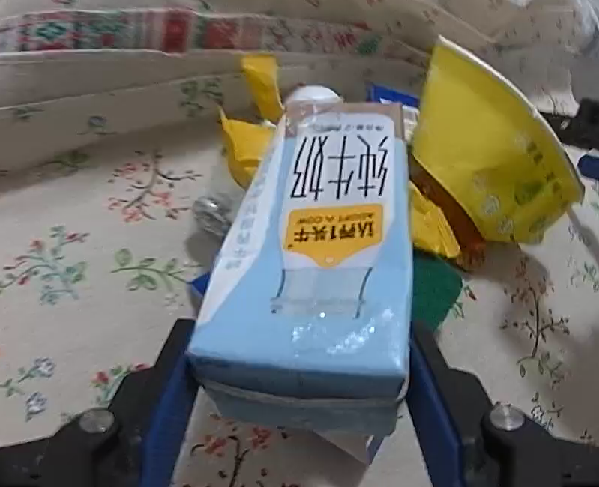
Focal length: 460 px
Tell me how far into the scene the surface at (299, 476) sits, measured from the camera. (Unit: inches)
7.2
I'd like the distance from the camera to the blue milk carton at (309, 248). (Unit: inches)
4.5
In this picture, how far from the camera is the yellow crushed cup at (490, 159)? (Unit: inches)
9.0
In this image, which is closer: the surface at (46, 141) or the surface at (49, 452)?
surface at (49, 452)
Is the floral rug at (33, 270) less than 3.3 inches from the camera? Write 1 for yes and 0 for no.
0
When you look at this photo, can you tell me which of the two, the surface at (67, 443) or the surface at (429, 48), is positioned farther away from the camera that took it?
surface at (429, 48)
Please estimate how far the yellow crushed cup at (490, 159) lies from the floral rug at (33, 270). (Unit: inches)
9.6
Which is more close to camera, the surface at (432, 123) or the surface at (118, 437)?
surface at (118, 437)
